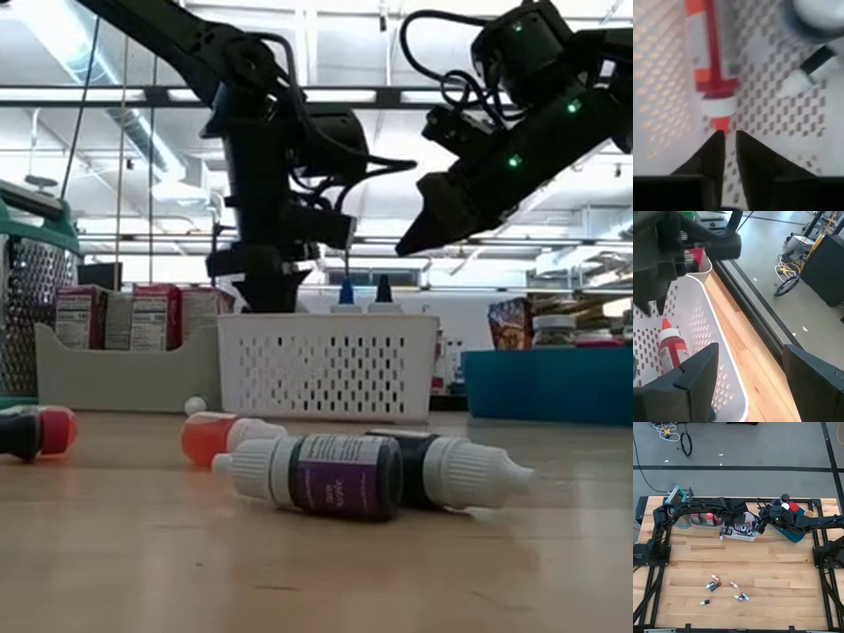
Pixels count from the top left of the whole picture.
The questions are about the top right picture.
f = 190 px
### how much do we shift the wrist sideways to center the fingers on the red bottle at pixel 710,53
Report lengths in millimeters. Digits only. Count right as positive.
-12

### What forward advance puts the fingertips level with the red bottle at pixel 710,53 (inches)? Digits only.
1.5

